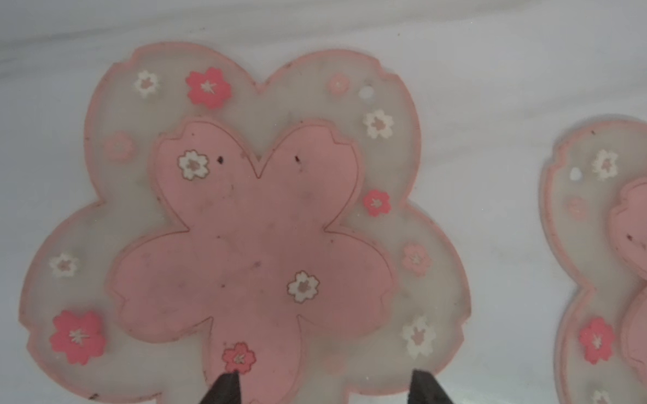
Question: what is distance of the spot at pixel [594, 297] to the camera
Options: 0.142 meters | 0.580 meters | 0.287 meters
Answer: 0.142 meters

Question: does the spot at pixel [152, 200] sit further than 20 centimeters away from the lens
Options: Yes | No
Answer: No

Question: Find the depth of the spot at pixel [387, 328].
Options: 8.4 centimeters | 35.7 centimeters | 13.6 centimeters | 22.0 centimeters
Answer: 13.6 centimeters

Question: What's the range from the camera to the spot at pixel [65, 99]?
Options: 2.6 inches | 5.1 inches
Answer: 5.1 inches

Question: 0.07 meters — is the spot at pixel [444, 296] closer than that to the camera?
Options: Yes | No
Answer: No

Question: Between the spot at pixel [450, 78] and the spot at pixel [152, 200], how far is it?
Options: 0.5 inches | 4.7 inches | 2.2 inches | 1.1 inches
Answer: 4.7 inches

